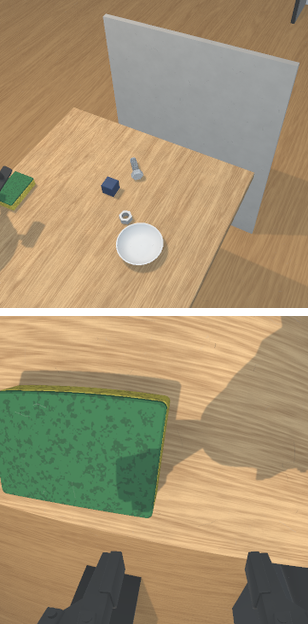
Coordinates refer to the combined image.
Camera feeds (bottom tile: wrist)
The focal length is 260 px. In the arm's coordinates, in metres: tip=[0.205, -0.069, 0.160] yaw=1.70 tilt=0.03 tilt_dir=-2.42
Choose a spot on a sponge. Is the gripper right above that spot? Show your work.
Sponge: at (81, 445)
Spot straight below the gripper: (186, 493)
Error right in the image ~ -0.057 m
Error up in the image ~ 0.046 m
Image right, in the arm's axes = (cos(yaw), sin(yaw)) = (cos(1.70), sin(1.70)) = (-0.129, 0.992)
Image up, in the arm's axes = (-sin(yaw), cos(yaw)) = (-0.992, -0.129)
Move = error right * image right + error up * image up = -0.057 * (-0.129, 0.992) + 0.046 * (-0.992, -0.129) = (-0.038, -0.062) m
New position = tip + move = (0.205, -0.069) + (-0.038, -0.062) = (0.167, -0.131) m
Length of the move = sqrt((-0.038)**2 + (-0.062)**2) = 0.073 m
Lined up (within 0.02 m)? 0.073 >= 0.02, so no
